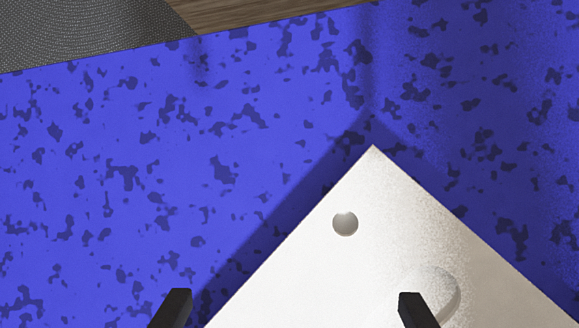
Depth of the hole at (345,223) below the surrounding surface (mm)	8 mm
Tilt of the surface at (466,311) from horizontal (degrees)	0 deg
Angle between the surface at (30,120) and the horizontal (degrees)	0 deg
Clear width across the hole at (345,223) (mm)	14 mm
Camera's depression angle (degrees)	81 deg
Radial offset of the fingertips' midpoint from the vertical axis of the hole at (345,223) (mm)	33 mm
